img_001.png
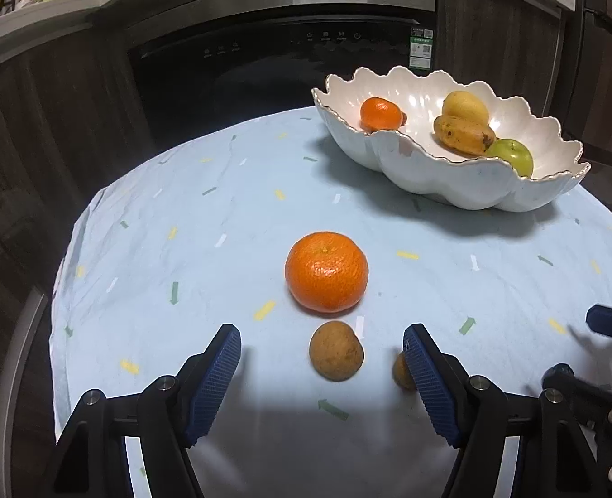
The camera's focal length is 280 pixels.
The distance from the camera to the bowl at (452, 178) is 15.3 cm.
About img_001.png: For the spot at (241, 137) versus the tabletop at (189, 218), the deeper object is the spot at (241, 137).
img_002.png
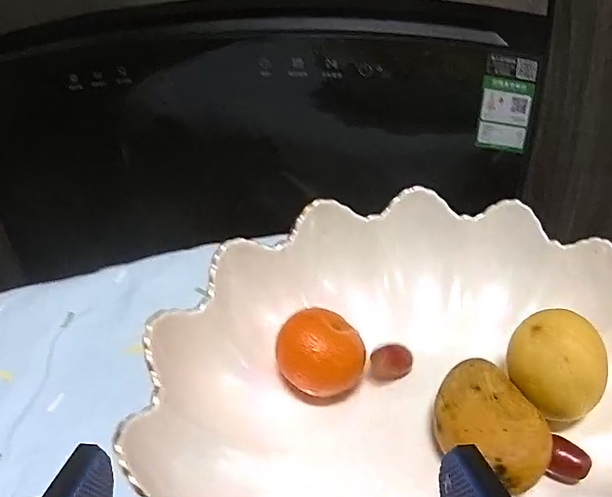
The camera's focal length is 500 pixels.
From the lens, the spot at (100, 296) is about 32.7 cm away.
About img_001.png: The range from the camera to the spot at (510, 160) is 17.8 cm.
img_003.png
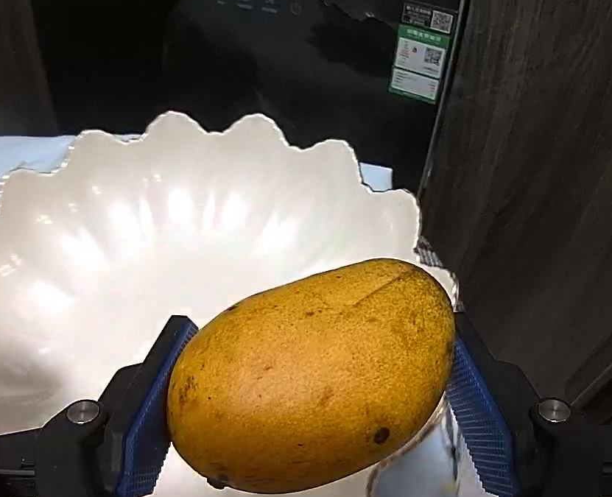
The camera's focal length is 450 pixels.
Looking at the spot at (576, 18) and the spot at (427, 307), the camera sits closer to the spot at (427, 307).
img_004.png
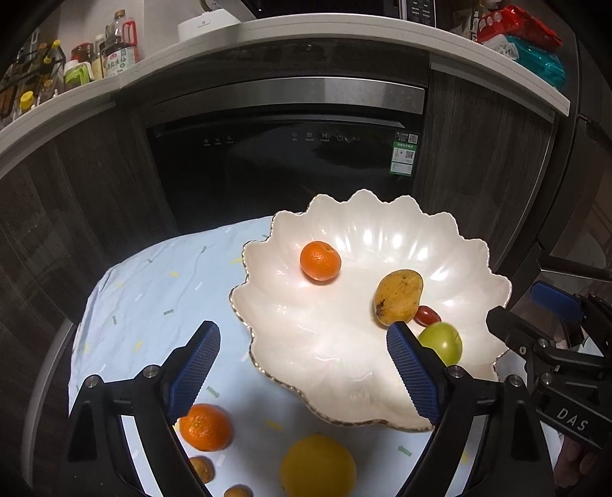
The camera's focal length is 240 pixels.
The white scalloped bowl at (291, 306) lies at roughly 24.5 cm from the camera.
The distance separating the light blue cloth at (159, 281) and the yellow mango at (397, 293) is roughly 30.0 cm.
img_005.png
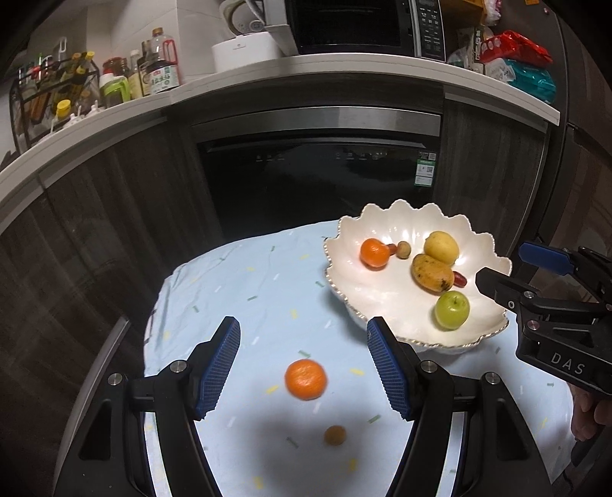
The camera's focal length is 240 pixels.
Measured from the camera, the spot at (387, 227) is 38.4 cm away.
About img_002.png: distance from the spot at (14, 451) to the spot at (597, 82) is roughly 49.6 cm
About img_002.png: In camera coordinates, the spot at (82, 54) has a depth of 40.9 cm.
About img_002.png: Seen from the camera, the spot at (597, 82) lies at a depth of 35.3 cm.
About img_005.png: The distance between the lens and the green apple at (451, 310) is 23.7 cm.
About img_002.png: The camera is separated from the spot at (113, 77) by 42.3 cm.
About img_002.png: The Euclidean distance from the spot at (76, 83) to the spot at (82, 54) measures 3.2 cm.
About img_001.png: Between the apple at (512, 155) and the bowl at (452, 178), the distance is 9.4 cm.
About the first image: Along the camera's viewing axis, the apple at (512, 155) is 17.8 cm out.
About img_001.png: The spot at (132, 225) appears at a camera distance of 22.0 cm.
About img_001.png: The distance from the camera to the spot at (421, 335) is 9.9 cm.
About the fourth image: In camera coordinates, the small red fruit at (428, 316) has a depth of 21.3 cm.
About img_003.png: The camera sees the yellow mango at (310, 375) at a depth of 8.5 cm.
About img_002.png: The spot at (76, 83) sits 42.8 cm from the camera.
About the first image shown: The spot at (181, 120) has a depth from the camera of 49.6 cm.
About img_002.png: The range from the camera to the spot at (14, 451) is 22.8 cm.
